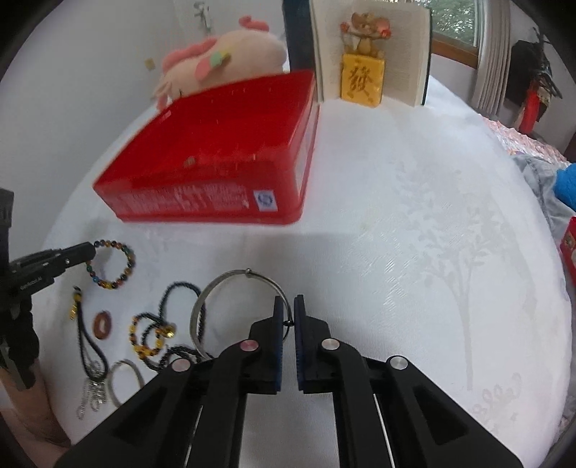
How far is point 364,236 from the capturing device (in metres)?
0.167

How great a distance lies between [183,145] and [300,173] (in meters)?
0.257

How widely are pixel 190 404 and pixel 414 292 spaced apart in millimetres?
148

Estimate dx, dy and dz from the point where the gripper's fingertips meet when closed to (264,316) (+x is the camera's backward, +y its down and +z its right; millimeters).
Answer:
(-17, 12, -17)

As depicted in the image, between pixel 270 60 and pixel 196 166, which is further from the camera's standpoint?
pixel 270 60

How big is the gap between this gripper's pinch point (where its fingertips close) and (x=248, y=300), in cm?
3.9

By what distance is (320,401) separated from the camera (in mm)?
110

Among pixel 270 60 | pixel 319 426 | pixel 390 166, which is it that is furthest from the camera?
pixel 270 60

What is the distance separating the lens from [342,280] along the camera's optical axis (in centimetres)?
15.1

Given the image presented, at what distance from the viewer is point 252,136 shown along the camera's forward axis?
0.280m

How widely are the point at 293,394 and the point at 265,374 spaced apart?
2.70 inches

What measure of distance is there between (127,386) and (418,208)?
303mm

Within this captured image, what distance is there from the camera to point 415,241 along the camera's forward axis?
0.157 metres

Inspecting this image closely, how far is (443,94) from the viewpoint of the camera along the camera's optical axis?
0.330m

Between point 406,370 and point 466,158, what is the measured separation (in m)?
0.285

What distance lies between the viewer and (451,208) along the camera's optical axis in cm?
16.7

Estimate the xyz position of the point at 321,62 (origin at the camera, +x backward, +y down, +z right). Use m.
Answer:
(-0.250, -0.281, 0.052)

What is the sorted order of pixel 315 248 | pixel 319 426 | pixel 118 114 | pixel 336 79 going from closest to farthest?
pixel 319 426 → pixel 315 248 → pixel 336 79 → pixel 118 114

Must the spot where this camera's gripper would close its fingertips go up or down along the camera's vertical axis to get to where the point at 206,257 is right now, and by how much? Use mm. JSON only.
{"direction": "up", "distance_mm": 26}

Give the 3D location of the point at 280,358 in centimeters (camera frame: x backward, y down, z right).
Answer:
(-7.5, 4.2, -0.3)

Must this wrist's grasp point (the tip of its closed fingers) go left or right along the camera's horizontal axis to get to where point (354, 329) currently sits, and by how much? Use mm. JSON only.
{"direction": "right", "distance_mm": 42}

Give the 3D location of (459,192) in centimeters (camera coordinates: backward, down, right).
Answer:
(-17.5, -5.5, 18.0)

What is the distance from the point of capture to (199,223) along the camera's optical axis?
8.03 inches

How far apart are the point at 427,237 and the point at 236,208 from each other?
0.160 meters

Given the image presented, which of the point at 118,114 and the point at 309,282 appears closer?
the point at 309,282

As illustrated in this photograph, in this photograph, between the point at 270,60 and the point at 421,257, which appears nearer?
the point at 421,257

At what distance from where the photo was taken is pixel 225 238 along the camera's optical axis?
0.189 metres
